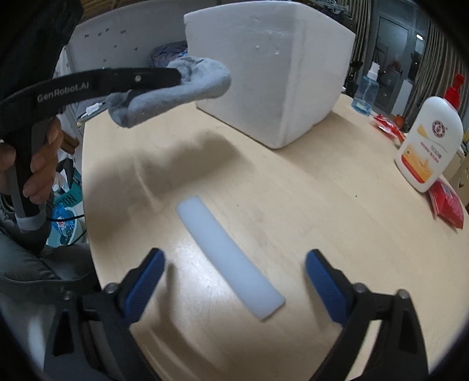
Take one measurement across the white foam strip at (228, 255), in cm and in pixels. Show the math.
Real size: about 2.3 cm
Endpoints: (215, 267), (238, 247)
Size in pixels = sqrt((238 - 215)^2 + (267 - 247)^2) = 30 px
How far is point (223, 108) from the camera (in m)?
0.21
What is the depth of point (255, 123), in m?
0.18
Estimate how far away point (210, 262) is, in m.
0.12
